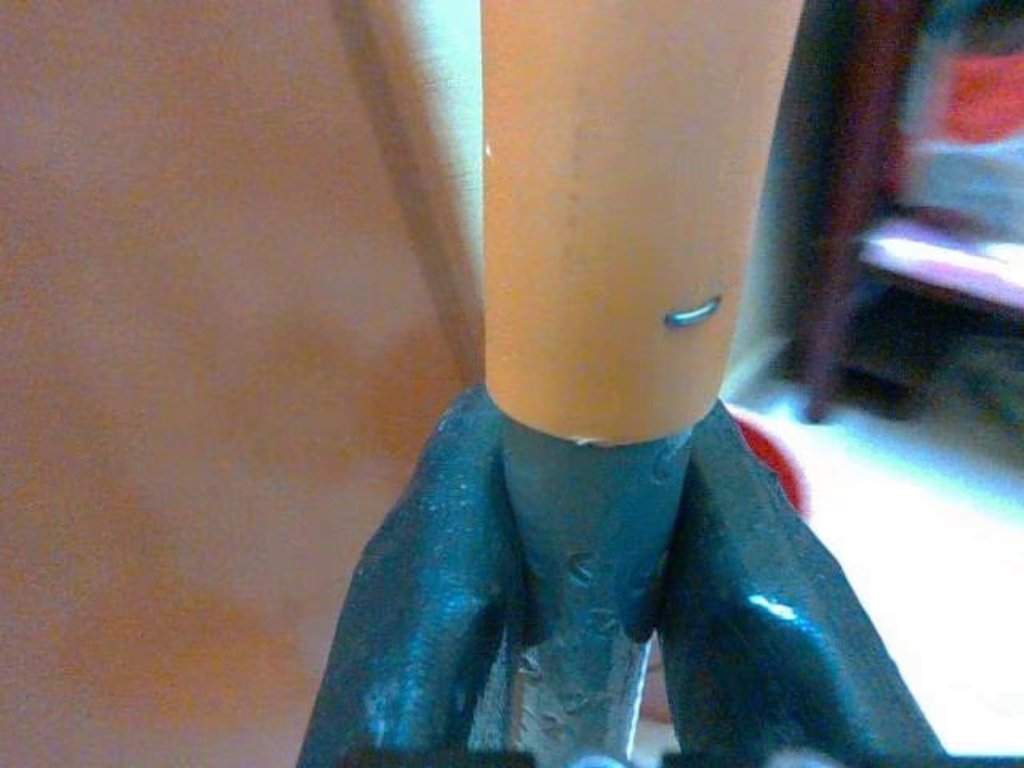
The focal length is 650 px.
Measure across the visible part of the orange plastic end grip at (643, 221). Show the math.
Real size ≈ 2.4 cm
Opposite edges: (485, 221), (752, 221)
Apparent size = 752 - 485 = 267 px
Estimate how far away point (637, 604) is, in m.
0.07
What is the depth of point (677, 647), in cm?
7.2
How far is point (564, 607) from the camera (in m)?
0.07
